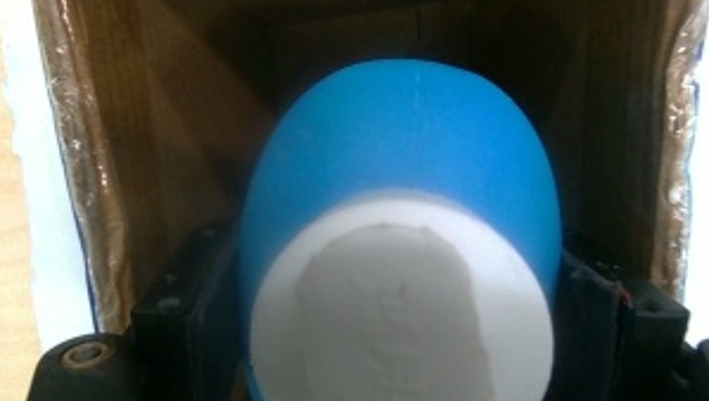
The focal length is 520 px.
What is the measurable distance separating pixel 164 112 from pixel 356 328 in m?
0.075

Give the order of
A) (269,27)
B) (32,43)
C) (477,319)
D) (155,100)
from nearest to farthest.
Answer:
1. (477,319)
2. (155,100)
3. (269,27)
4. (32,43)

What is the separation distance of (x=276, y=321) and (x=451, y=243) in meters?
0.024

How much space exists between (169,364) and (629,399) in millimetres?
63

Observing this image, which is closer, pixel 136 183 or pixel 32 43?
pixel 136 183

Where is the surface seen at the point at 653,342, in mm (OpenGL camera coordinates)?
(39, -19, -69)

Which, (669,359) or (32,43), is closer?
(669,359)

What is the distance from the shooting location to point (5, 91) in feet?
0.864

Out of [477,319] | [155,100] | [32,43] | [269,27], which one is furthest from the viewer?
[32,43]

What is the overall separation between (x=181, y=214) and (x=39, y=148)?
211 millimetres

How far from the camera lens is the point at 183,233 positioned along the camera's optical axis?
0.319 ft

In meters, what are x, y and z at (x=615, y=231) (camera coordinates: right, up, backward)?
(0.040, -0.005, -0.080)

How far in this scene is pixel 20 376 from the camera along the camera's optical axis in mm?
291

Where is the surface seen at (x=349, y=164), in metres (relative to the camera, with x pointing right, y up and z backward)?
(-0.001, 0.005, -0.076)

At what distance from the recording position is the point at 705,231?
243 millimetres

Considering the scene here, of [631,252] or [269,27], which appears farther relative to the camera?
[269,27]

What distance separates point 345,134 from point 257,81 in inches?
5.40

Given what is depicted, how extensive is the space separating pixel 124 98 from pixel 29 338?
260 mm

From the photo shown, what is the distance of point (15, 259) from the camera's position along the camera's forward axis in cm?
28.1

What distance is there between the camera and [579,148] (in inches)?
4.21

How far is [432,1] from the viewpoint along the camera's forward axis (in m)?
0.227

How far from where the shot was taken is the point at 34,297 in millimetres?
281

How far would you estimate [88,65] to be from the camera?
3.34 inches
